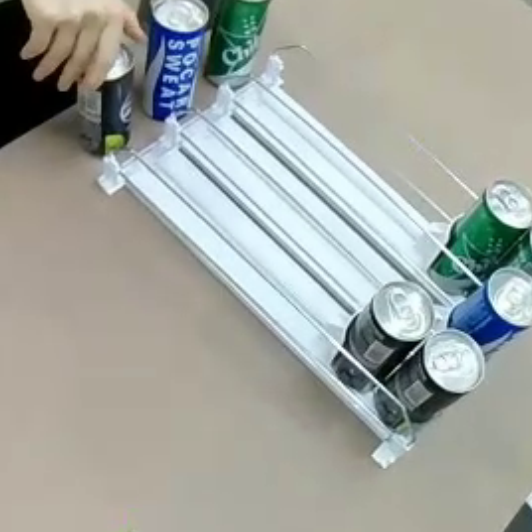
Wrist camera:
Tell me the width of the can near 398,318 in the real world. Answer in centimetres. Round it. roughly 5 centimetres
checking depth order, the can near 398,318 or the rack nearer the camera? Closer: the can
